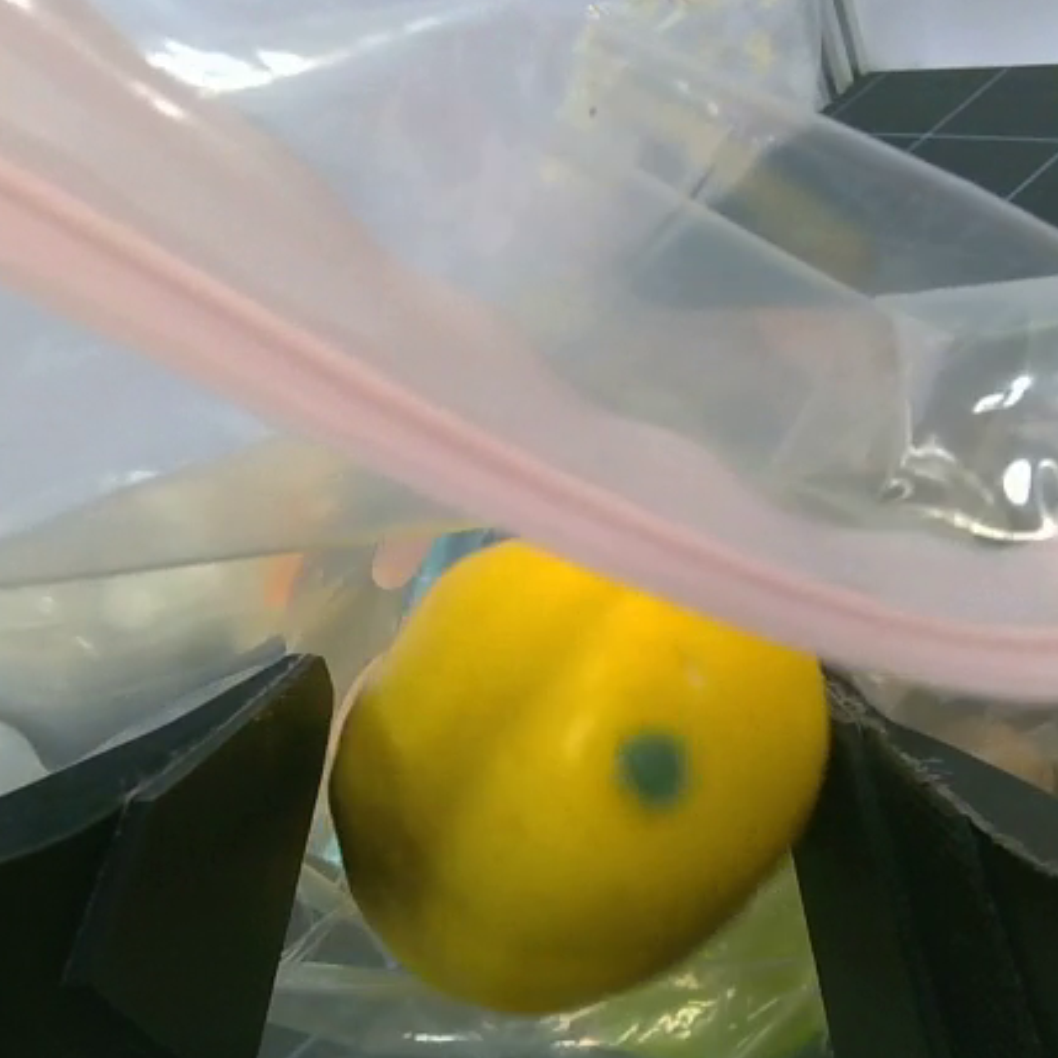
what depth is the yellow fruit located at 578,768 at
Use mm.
Looks like 106mm.
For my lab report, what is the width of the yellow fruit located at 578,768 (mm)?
Just about 58mm.
